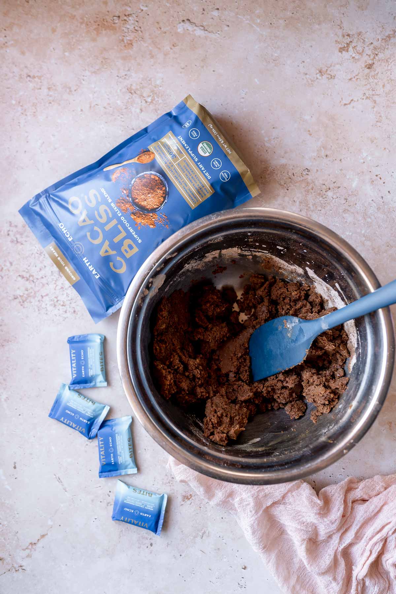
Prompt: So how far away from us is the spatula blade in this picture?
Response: 53.3 centimeters from the camera.

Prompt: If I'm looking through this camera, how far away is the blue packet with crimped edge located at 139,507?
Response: It's roughly 61.4 centimeters from the lens.

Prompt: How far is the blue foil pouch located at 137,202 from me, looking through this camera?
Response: 57.9 centimeters or so.

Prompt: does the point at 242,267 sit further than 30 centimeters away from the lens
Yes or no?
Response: yes

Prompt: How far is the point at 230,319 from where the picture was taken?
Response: 59.1 centimeters from the camera.

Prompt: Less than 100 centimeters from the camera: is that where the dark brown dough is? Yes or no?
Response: yes

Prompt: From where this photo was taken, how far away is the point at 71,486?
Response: It's about 62.9 centimeters away.

